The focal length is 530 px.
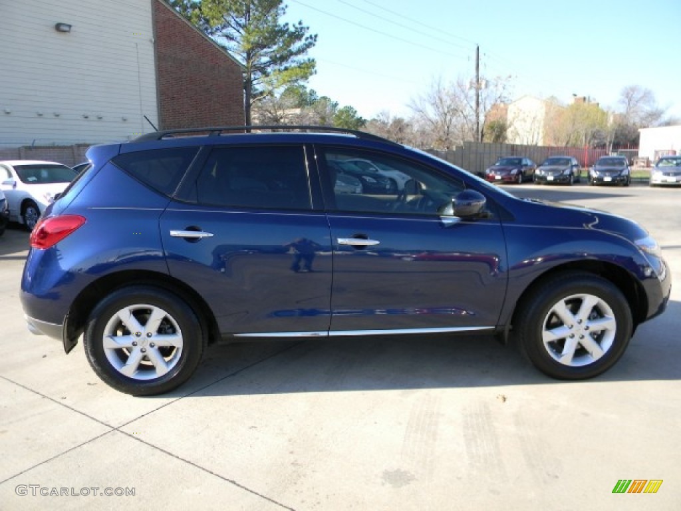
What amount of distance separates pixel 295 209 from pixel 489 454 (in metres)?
1.91

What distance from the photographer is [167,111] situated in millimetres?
21250

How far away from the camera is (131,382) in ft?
11.7

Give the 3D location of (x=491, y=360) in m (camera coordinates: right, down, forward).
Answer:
(1.19, 0.83, 4.16)

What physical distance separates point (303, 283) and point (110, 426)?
1.48m

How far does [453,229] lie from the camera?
11.6 feet

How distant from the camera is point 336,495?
102 inches

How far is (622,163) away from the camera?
24.7 meters

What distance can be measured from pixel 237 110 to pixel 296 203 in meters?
22.5

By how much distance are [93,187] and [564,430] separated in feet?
11.1

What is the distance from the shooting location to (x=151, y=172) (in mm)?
3609

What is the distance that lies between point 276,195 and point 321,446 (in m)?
1.63

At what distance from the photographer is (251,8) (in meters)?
30.2

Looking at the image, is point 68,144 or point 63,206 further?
point 68,144

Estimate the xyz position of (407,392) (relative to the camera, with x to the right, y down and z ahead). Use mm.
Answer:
(460, 945, 3629)

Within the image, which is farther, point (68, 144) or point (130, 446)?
point (68, 144)

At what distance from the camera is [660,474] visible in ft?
8.87

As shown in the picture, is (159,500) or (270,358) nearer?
(159,500)

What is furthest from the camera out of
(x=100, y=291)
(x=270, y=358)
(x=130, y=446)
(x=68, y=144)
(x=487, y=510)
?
(x=68, y=144)

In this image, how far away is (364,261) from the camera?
348 cm

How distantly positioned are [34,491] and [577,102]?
62.7 m

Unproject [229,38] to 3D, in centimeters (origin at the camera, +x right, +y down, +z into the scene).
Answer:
(-658, -1278, 3114)

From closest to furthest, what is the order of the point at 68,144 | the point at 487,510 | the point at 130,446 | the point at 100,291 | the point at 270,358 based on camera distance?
the point at 487,510
the point at 130,446
the point at 100,291
the point at 270,358
the point at 68,144
